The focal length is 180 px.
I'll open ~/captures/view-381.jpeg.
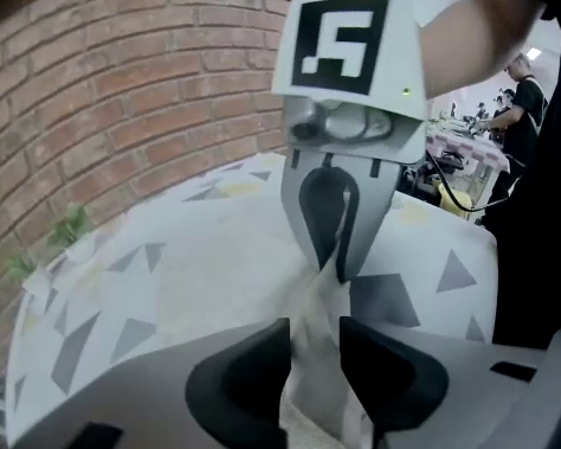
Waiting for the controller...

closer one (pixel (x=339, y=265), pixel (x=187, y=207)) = pixel (x=339, y=265)
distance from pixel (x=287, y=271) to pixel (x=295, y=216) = 67mm
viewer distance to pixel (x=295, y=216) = 153mm
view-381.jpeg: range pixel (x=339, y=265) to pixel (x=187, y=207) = 308mm
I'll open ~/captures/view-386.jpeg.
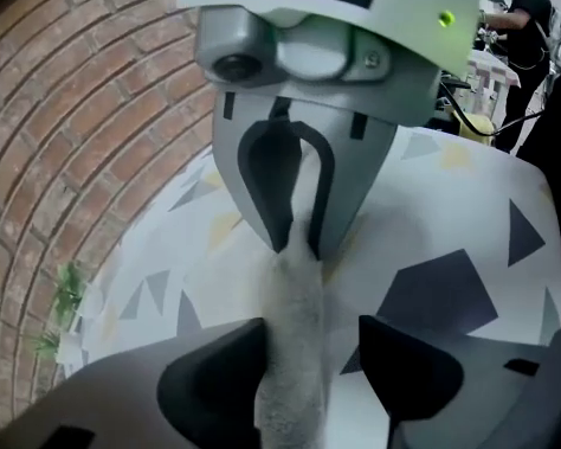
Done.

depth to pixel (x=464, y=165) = 132mm
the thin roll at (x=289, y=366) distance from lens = 65mm
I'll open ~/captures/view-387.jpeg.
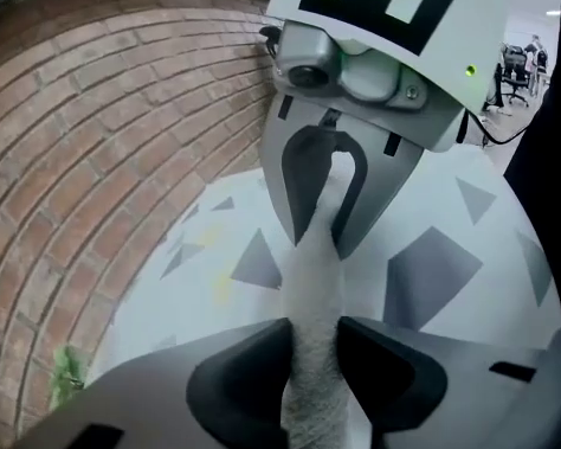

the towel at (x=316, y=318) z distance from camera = 94mm
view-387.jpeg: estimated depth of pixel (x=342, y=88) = 69mm
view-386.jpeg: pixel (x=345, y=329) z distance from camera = 104mm
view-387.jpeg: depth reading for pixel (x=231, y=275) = 214mm
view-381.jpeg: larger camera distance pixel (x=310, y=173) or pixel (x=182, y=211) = pixel (x=182, y=211)
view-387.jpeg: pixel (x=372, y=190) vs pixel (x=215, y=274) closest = pixel (x=372, y=190)
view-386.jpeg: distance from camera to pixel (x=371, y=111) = 73mm
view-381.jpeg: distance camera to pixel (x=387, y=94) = 64mm
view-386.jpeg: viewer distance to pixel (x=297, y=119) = 95mm
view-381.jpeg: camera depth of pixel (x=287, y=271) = 186mm
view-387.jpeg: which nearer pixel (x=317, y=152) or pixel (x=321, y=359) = pixel (x=321, y=359)
